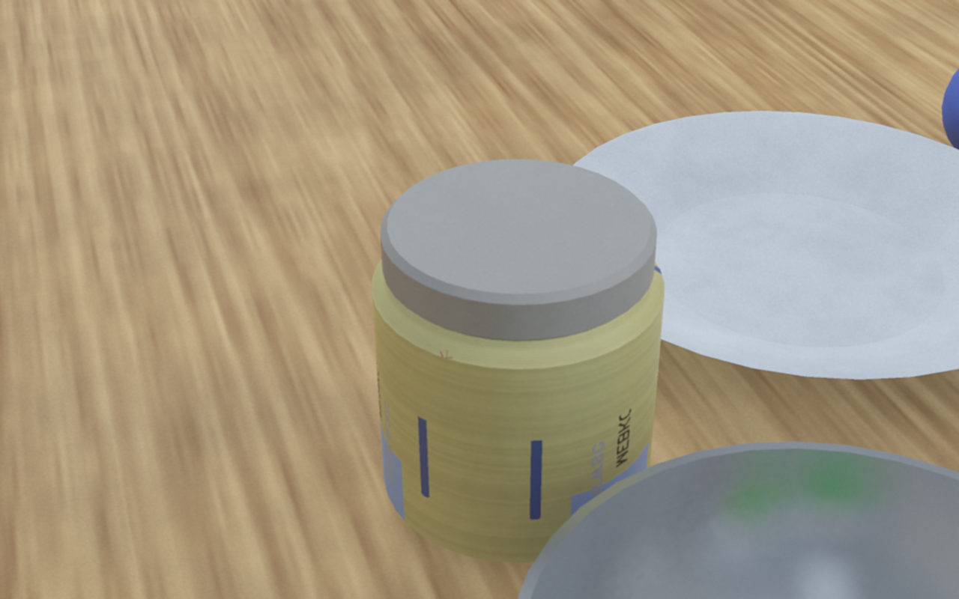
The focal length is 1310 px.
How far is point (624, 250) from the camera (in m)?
0.351
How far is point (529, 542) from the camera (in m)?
0.376
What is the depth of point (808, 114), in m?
0.585
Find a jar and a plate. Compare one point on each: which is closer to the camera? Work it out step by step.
Jar: at (514, 350), depth ≈ 34.2 cm
Plate: at (800, 240), depth ≈ 53.1 cm
Compare the depths: 34.2 < 53.1
Answer: jar
